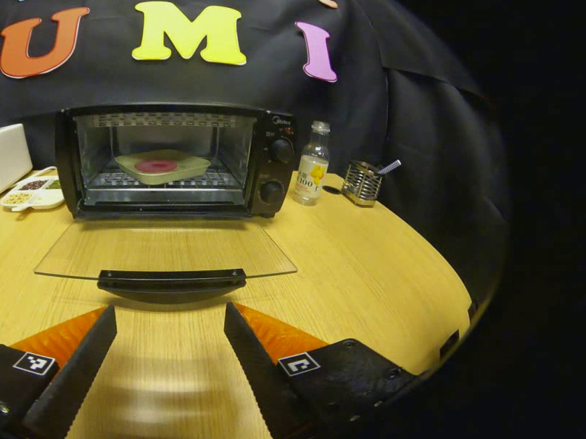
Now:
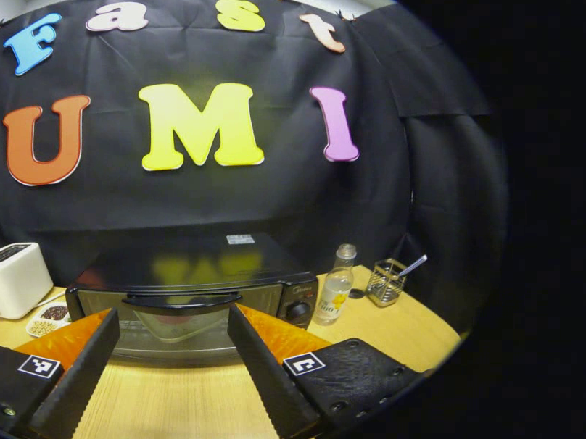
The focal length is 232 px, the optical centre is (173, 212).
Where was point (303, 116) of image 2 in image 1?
[286, 39]
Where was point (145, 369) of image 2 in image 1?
[121, 219]
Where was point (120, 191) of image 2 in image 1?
[108, 78]
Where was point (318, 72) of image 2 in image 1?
[306, 13]
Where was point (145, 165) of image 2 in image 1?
[134, 55]
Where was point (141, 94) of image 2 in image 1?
[137, 7]
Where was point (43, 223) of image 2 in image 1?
[26, 109]
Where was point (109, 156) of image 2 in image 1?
[101, 49]
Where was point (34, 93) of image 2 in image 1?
[35, 10]
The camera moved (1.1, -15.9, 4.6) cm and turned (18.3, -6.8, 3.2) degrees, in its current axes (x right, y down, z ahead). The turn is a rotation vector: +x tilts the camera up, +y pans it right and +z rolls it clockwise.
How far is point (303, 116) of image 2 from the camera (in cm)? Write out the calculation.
In image 1: (286, 39)
Lens distortion: too large to triangulate
Depth ≈ 54.7 cm
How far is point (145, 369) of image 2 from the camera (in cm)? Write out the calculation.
In image 1: (121, 219)
Lens distortion: too large to triangulate
Depth ≈ 29.0 cm
